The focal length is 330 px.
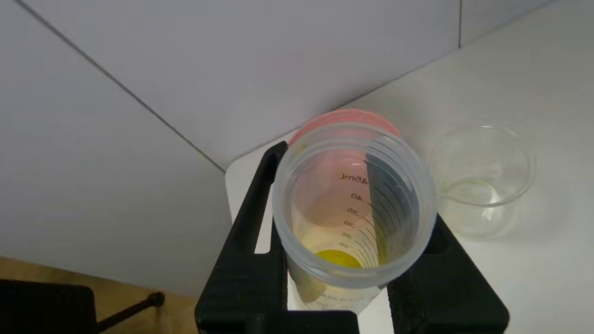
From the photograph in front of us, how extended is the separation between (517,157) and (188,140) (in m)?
0.420

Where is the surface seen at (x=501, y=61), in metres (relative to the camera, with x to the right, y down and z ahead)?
(0.275, -0.142, 0.432)

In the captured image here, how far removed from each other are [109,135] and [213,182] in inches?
7.29

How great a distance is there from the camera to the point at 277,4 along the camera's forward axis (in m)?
0.338

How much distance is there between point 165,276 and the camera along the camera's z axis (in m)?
0.826

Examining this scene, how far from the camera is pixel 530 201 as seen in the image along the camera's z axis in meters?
0.348

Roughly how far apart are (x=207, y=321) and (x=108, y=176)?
0.482 metres

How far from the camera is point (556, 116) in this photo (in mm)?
376

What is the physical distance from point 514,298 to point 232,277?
1.138ft

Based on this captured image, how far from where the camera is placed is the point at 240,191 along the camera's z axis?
0.492m

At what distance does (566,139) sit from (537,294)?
0.178 meters

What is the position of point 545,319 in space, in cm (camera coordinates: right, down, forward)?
(23.0, 14.1, 29.8)

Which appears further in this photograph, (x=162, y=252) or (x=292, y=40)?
(x=162, y=252)

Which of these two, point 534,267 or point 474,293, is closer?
point 474,293

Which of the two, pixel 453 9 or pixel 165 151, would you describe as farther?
pixel 165 151

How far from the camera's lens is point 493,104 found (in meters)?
0.411

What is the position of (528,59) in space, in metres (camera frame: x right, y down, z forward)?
(0.303, -0.140, 0.419)

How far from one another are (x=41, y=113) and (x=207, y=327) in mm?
404

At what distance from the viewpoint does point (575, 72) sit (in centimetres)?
39.0

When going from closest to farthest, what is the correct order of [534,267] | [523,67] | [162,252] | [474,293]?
[474,293]
[534,267]
[523,67]
[162,252]

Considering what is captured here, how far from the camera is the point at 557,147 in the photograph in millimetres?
361

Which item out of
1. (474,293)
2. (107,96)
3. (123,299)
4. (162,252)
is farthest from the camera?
(123,299)

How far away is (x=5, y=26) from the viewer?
282 millimetres
